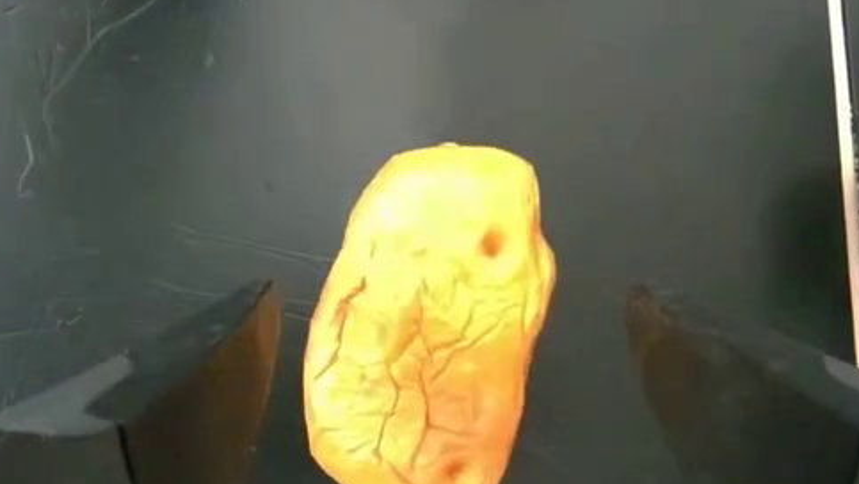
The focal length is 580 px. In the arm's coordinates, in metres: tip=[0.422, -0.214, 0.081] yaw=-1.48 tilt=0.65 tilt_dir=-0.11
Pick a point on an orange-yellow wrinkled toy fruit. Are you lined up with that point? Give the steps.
Orange-yellow wrinkled toy fruit: at (427, 317)
Spot straight below the gripper: (442, 312)
Error right in the image ≈ -0.003 m
Error up in the image ≈ -0.001 m
Image right, in the arm's axes = (cos(yaw), sin(yaw)) = (cos(-1.48), sin(-1.48)) = (0.091, -0.996)
Image up, in the arm's axes = (-sin(yaw), cos(yaw)) = (0.996, 0.091)
Move = error right × image right + error up × image up = -0.003 × (0.091, -0.996) + (-0.001) × (0.996, 0.091) = (-0.001, 0.003) m
Goal = tip + move = (0.422, -0.214) + (-0.001, 0.003) = (0.421, -0.211) m
Length of the move = √((-0.001)² + 0.003²) = 0.003 m
Lined up (within 0.02 m)? 0.003 < 0.02, so yes
